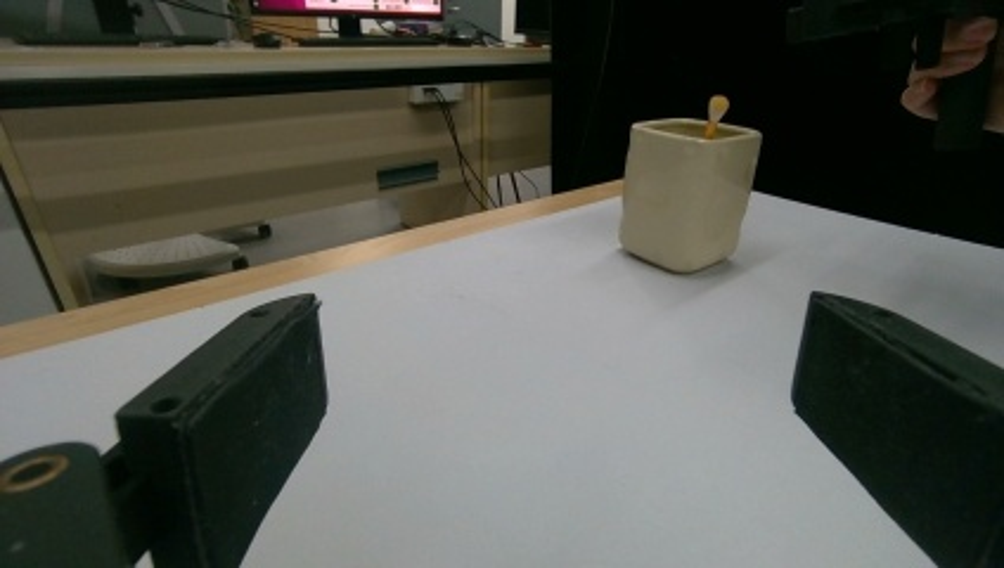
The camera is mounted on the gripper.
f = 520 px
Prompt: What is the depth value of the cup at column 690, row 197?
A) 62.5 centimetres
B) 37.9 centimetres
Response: B)

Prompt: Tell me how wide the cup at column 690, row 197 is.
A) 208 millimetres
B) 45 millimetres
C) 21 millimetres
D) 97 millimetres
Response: D)

